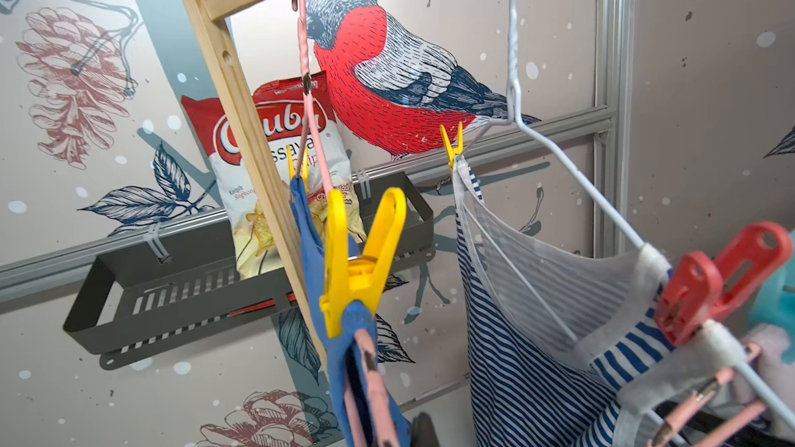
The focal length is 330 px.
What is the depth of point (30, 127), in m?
0.401
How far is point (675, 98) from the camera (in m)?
0.497
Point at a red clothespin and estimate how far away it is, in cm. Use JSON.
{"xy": [677, 319], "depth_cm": 14.6}
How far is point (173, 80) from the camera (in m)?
0.432
